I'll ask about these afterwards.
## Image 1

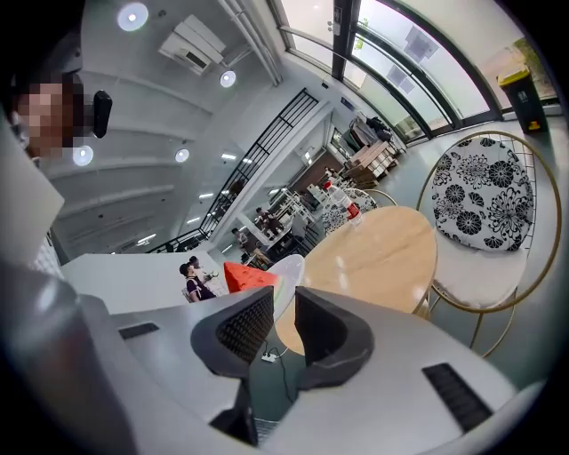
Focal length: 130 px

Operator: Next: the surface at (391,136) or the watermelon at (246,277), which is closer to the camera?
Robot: watermelon at (246,277)
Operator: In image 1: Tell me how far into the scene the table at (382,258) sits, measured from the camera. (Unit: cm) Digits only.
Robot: 28
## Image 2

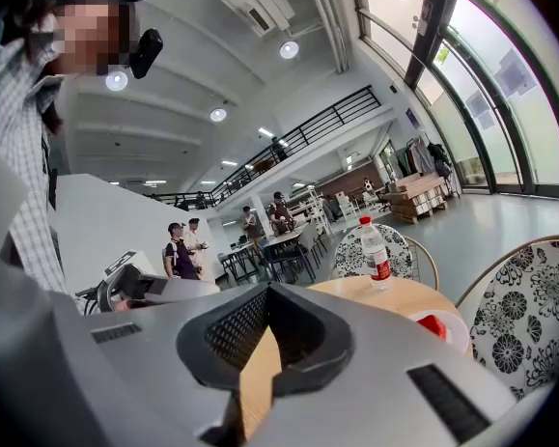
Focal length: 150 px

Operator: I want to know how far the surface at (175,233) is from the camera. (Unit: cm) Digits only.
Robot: 178
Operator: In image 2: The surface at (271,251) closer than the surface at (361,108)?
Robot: yes
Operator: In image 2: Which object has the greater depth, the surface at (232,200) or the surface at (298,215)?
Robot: surface at (232,200)
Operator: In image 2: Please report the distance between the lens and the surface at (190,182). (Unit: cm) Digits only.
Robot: 559
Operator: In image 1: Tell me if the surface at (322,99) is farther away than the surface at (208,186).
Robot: no
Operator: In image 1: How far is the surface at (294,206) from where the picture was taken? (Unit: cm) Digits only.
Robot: 472
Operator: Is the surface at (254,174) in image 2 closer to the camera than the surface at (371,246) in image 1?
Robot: no
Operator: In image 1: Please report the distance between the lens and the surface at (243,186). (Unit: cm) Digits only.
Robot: 490
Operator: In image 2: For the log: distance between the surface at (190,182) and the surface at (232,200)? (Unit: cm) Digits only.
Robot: 225
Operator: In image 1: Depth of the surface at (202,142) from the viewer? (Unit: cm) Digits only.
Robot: 392
